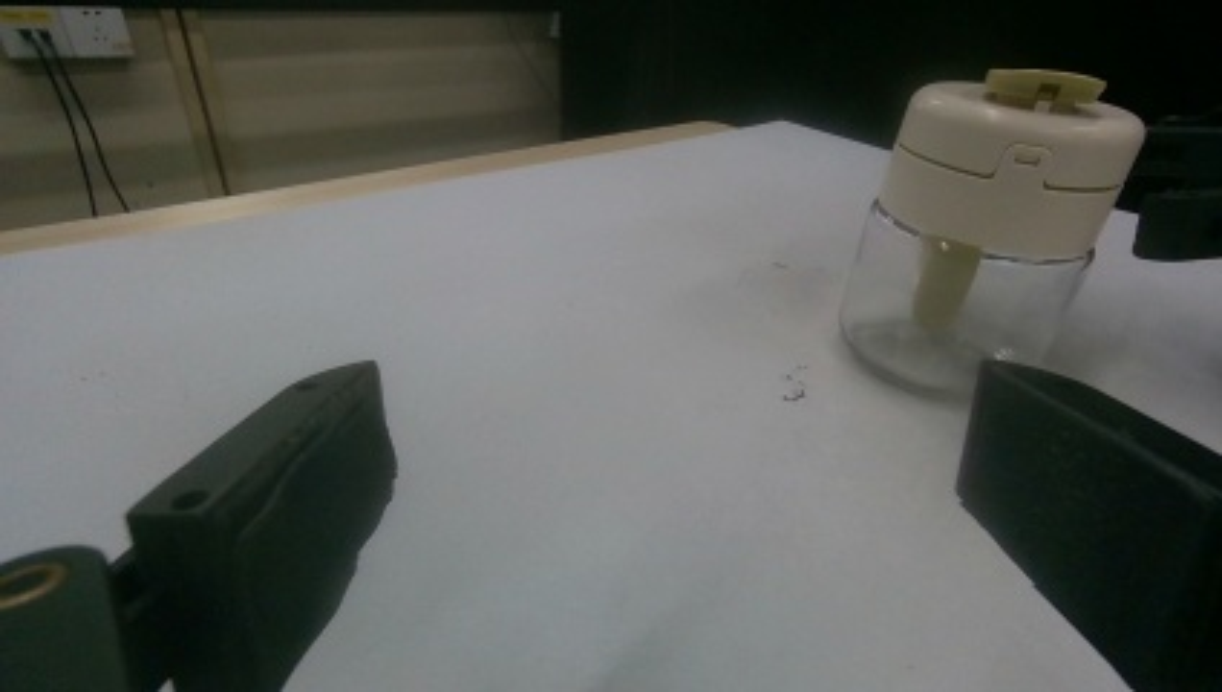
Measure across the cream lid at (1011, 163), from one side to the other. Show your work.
Actual size ≈ 6.2 cm
Edge pixels: (987, 248), (1039, 71)
Size in pixels = √((1039 − 987)² + (248 − 71)²) = 184 px
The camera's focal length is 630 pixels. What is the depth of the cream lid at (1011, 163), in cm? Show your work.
Depth = focal length × actual size ÷ size in pixels = 630 × 6.2 ÷ 184 = 21.2 cm
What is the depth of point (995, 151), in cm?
21.8
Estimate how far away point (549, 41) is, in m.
1.70
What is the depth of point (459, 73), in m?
1.55
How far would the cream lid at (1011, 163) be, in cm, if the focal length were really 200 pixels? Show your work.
Depth = focal length × actual size ÷ size in pixels = 200 × 6.2 ÷ 184 = 6.7 cm
